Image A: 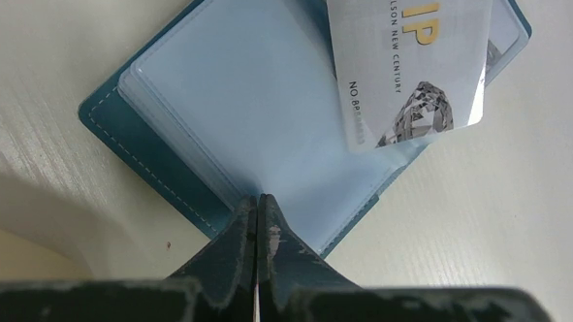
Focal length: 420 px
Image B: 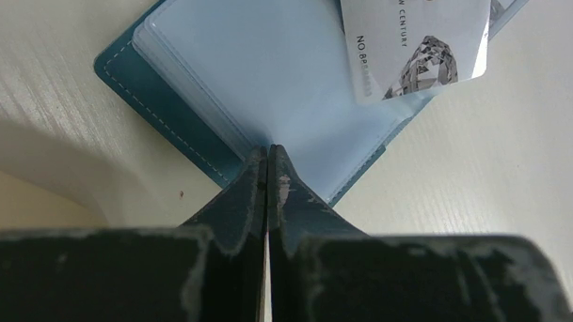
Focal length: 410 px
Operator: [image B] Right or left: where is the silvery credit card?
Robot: Right.
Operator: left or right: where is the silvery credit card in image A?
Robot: Right.
